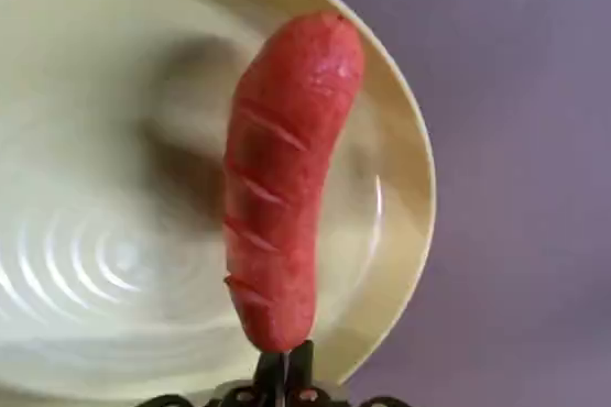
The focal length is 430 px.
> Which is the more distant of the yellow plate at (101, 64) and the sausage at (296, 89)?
My answer is the yellow plate.
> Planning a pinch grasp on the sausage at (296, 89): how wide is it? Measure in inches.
Probably around 0.9in.
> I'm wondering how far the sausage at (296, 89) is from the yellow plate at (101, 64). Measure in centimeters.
approx 5.5cm
